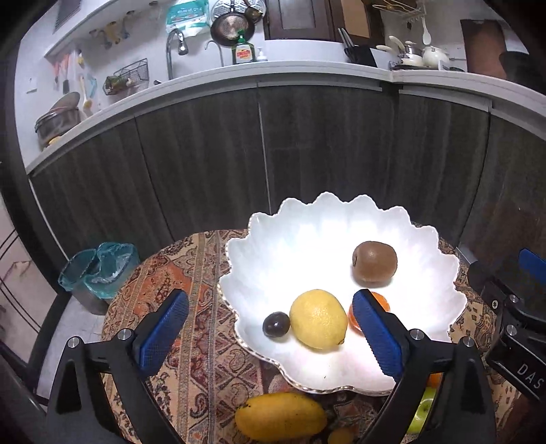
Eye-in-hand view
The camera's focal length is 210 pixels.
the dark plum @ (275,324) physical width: 1 in
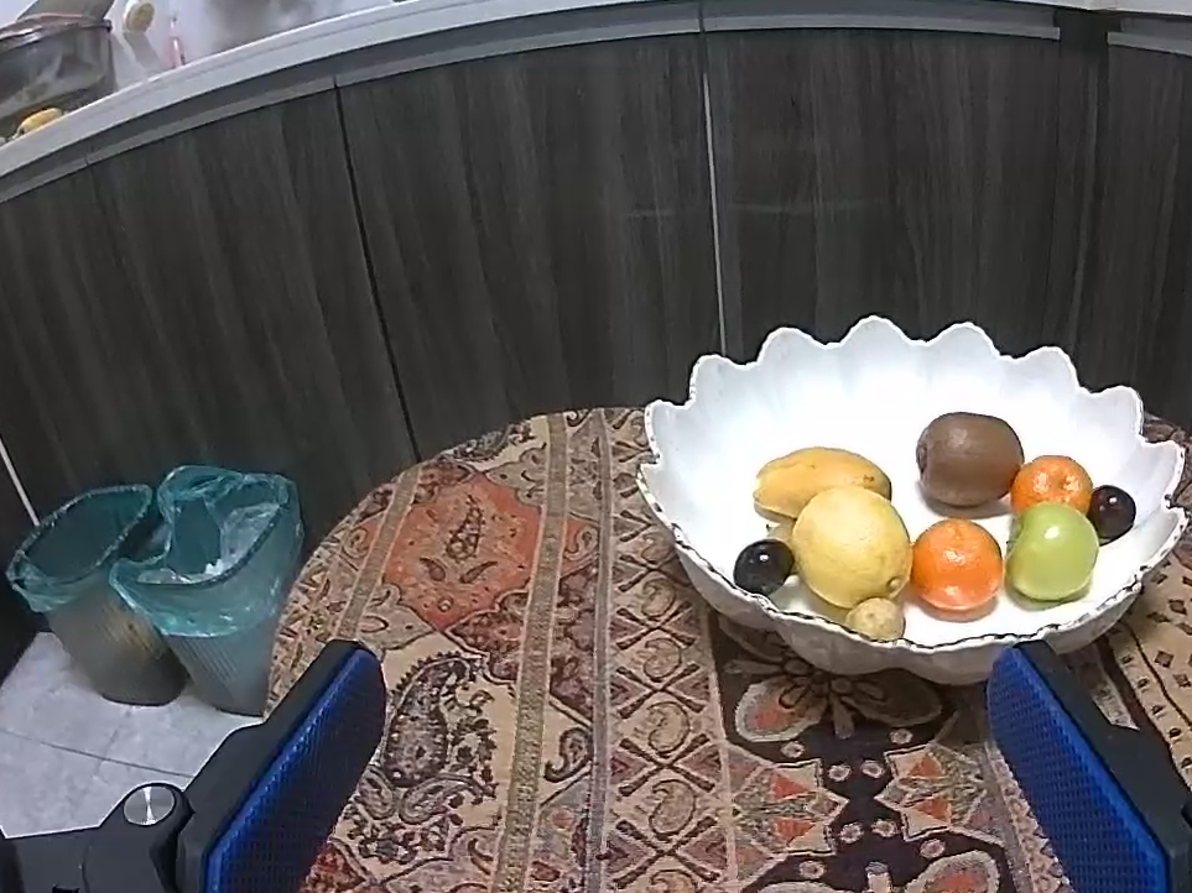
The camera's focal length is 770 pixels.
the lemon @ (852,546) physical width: 2 in
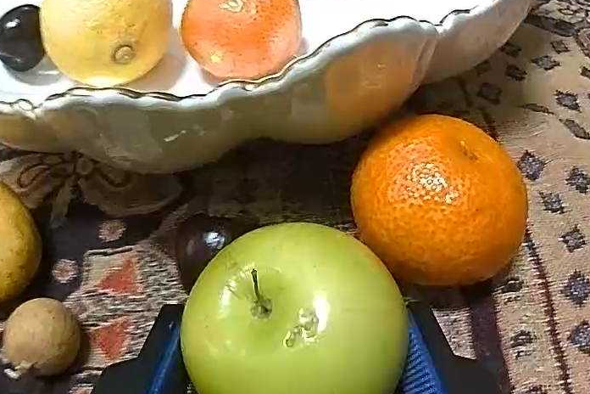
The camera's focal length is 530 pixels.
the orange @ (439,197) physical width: 2 in
